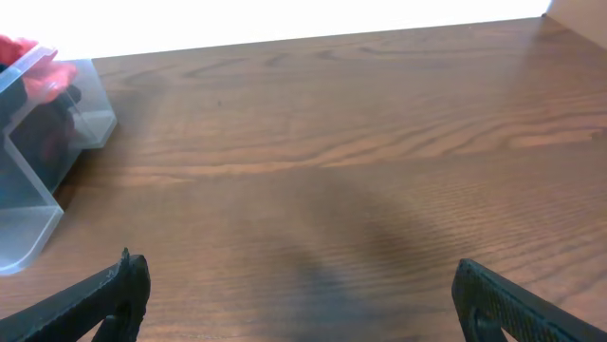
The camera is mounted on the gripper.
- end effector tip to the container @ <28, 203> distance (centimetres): 34.3
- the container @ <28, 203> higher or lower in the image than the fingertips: higher
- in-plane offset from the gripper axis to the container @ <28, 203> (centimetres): left by 27.3; down by 8.6
